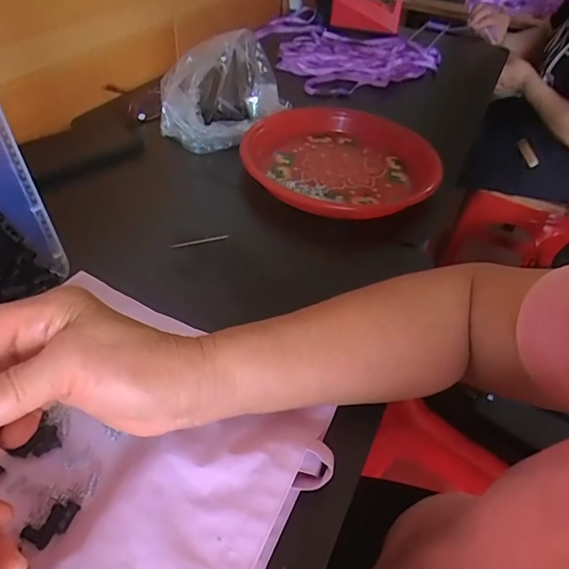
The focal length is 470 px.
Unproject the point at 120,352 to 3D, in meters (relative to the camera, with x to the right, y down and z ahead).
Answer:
(-0.082, 0.034, 0.233)

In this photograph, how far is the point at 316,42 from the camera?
2.909ft

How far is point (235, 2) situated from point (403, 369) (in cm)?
104.3

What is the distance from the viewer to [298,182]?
54.8 cm

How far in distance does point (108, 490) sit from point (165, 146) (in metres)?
0.430

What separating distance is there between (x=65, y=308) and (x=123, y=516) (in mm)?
124

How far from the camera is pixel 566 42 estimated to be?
41.23 inches

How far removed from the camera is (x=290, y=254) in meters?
0.561

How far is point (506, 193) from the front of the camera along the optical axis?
3.744 ft

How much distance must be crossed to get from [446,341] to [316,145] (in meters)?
0.378

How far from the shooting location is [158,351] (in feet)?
0.802

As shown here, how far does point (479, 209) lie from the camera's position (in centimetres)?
118.8

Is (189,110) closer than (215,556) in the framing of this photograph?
No

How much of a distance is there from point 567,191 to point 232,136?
2.965 ft

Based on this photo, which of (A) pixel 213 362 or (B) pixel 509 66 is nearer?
(A) pixel 213 362

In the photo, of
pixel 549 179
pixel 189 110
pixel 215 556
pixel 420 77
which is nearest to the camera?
pixel 215 556

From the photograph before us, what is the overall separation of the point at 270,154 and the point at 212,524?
0.436 meters

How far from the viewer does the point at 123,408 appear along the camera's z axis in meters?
0.237

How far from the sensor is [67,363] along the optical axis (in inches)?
8.74

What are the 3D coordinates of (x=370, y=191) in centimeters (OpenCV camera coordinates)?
(10.1, -10.9, 54.9)

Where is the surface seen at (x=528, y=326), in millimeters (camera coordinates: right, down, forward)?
(143, 24, 274)

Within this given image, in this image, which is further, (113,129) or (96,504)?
(113,129)

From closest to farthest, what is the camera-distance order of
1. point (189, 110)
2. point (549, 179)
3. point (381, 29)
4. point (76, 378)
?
point (76, 378), point (189, 110), point (381, 29), point (549, 179)
